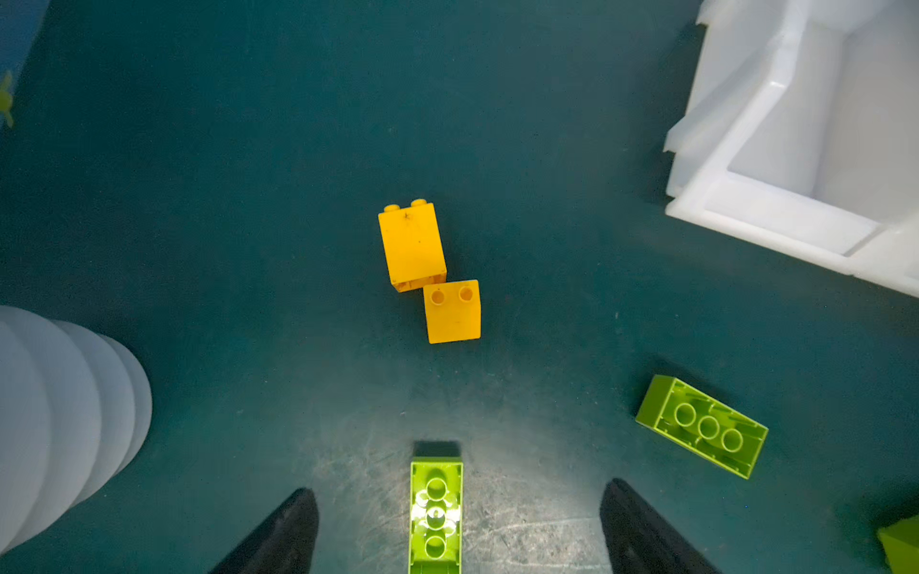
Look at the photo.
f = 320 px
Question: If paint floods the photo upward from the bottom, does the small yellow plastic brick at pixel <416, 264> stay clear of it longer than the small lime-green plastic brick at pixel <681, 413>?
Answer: yes

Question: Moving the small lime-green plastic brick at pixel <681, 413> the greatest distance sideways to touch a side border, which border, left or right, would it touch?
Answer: left

